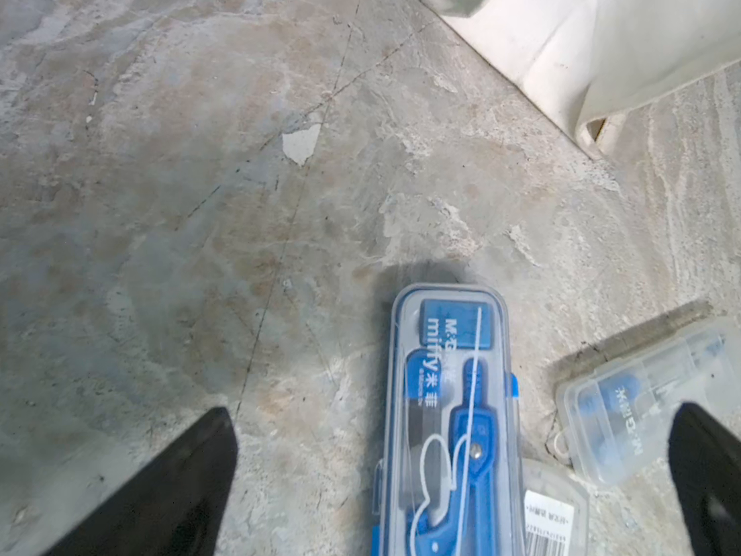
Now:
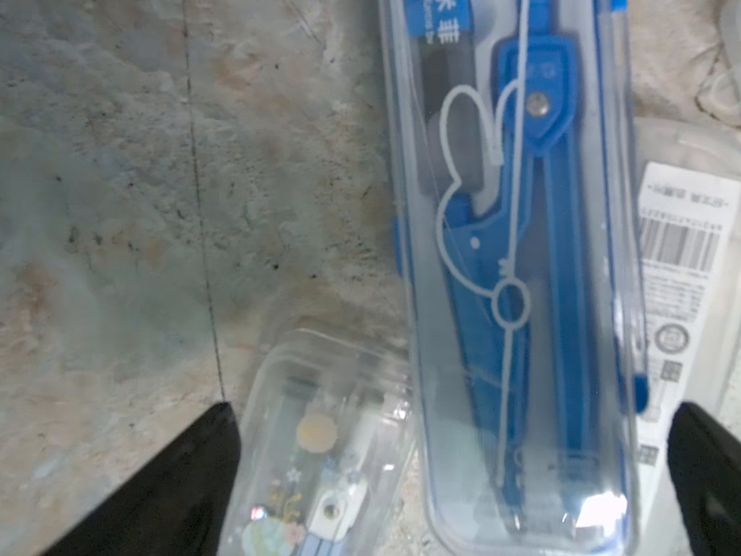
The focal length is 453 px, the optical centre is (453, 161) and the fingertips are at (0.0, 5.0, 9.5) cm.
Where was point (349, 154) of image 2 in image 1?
[338, 470]
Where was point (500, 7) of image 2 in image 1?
[457, 388]
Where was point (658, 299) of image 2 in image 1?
out of view
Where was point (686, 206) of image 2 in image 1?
[546, 522]
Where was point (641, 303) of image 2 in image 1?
out of view
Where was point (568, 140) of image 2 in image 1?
[490, 475]
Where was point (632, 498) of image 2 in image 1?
out of view
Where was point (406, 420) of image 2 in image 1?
out of view
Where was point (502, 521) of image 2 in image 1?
out of view
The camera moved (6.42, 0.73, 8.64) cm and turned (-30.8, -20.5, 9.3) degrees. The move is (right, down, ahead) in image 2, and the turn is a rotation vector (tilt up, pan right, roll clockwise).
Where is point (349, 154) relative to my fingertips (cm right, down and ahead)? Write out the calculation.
Match in image 1: (338, 470)
Lens distortion: small
Without the rotation = (338, 470) rotated by (30.8, 20.5, -9.3) degrees = (535, 186)
Disparity in x = 535 − 349 = 186 px
Pixels from centre = 535 − 453 = 82 px
Depth = (focal length × move right − pixels from centre × move ahead) / disparity = (453 × 6.42 − 82 × 8.64) / 186 = (2908.26 − 708.48) / 186 = 2199.78 / 186 = 11.8 cm
Right of the camera = (x − centre x) × depth / focal length = (349 − 453) × 11.8 / 453 = -2.7 cm
Down from the camera = (y − centre y) × depth / focal length = (154 − 161) × 11.8 / 453 = -0.2 cm
From the fingertips = (right, down, depth) − fingertips = (-2.7, -0.2, 11.8) − (0.0, 5.0, 9.5) = (-2.7, -5.2, 2.3) cm
Between the fingers? no
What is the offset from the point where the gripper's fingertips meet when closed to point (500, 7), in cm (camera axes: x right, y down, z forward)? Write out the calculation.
Match in image 1: (457, 388)
Lens distortion: small
Without the rotation = (457, 388) rotated by (30.8, 20.5, -9.3) degrees = (637, 116)
Disparity in x = 637 − 500 = 137 px
Pixels from centre = 637 − 453 = 184 px
Depth = (focal length × move right − pixels from centre × move ahead) / disparity = (453 × 6.42 − 184 × 8.64) / 137 = (2908.26 − 1589.76) / 137 = 1318.5 / 137 = 9.6 cm
Right of the camera ≈ 1.0 cm
Down from the camera ≈ -3.1 cm
From the fingertips = (right, down, depth) − fingertips = (1.0, -3.1, 9.6) − (0.0, 5.0, 9.5) = (1.0, -8.1, 0.1) cm
Between the fingers? no
